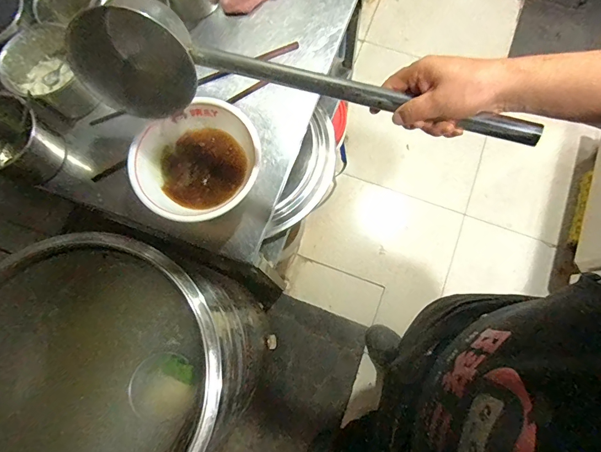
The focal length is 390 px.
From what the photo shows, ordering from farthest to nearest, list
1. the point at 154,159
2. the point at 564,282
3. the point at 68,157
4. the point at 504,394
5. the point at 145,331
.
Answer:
the point at 564,282
the point at 145,331
the point at 68,157
the point at 154,159
the point at 504,394

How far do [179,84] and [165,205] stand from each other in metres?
0.197

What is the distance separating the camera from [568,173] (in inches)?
56.19

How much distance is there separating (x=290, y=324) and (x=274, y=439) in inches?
14.23

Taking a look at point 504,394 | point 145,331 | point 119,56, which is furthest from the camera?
point 145,331

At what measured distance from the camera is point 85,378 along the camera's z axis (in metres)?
0.784

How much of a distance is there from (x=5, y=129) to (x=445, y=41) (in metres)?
1.545

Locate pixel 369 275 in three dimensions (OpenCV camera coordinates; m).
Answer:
(0.250, 0.178, 1.403)

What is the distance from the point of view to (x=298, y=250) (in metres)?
1.418

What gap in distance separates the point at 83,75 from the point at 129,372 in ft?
1.865

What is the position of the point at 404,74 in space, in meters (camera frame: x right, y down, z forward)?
(0.118, -0.170, 0.429)

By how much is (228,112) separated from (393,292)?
0.982 m

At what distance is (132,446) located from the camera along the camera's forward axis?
28.71 inches

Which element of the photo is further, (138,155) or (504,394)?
(138,155)

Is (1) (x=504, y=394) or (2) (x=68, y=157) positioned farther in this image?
(2) (x=68, y=157)

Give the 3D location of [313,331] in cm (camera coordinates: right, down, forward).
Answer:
(4.8, 36.8, 137.0)

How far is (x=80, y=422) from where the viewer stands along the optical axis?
28.96 inches

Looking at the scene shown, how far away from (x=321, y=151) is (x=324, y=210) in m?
0.484

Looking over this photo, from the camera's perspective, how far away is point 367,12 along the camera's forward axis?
1.633 m

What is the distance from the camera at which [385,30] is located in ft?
5.415

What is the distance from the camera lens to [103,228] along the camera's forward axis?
1.082 metres

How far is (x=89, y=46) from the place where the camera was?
52.5cm

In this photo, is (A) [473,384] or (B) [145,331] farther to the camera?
(B) [145,331]
